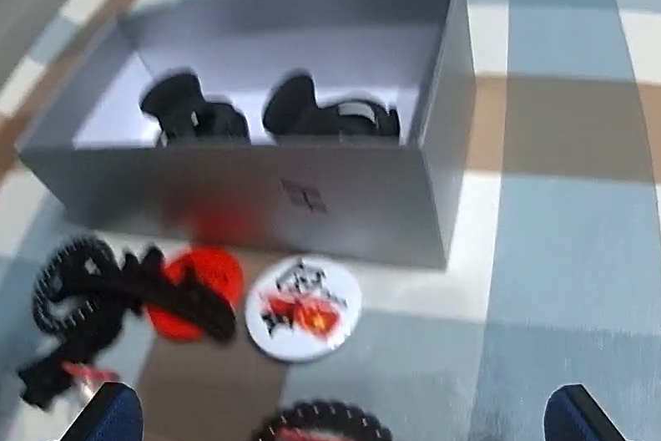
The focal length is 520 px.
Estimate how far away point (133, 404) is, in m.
0.100
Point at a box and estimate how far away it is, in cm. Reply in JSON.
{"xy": [394, 38], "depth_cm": 20.9}
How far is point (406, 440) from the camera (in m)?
0.151
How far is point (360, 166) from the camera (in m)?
0.142
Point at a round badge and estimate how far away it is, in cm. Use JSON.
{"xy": [305, 305], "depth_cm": 17.9}
